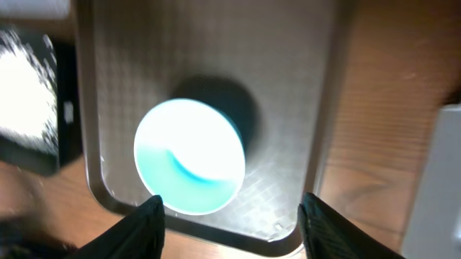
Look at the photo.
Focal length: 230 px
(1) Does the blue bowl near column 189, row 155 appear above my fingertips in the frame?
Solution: yes
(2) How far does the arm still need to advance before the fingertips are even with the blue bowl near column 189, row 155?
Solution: 17.2 centimetres
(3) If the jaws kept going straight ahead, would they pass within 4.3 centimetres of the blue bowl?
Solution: no
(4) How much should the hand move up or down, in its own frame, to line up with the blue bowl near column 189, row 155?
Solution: 7.5 centimetres down
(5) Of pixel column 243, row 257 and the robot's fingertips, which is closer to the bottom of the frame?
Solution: pixel column 243, row 257
